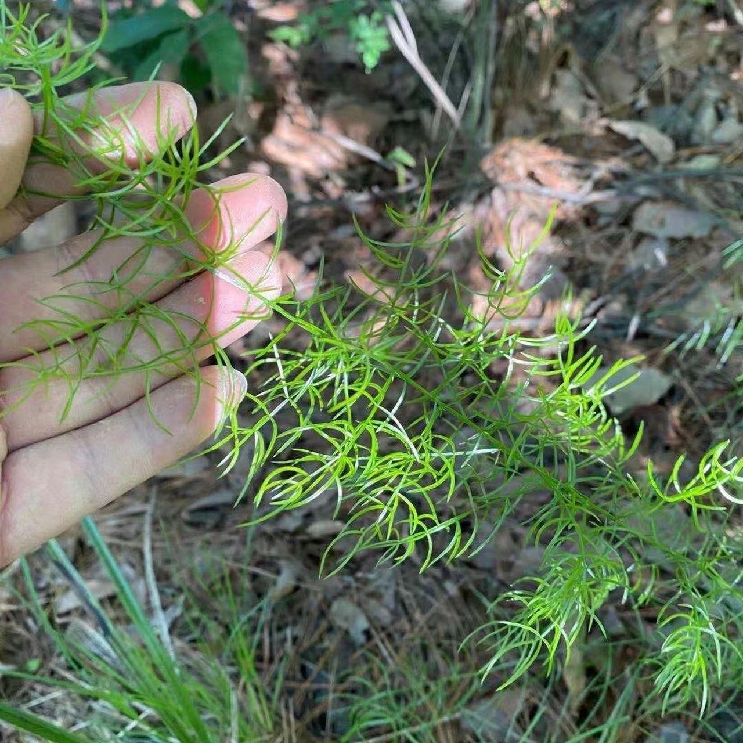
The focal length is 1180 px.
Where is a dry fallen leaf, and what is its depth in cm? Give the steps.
Pixel: (647, 138)
Opposite edges: (610, 121), (673, 153)
Size in pixels = √((673 − 610)² + (153 − 121)²) = 71 px
Actual size ≈ 5.0 cm
Depth = focal length × actual size / size in pixels = 1180 × 5.0 / 71 = 83.1 cm
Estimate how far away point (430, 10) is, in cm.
86.1
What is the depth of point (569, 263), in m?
0.792
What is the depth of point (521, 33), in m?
0.849
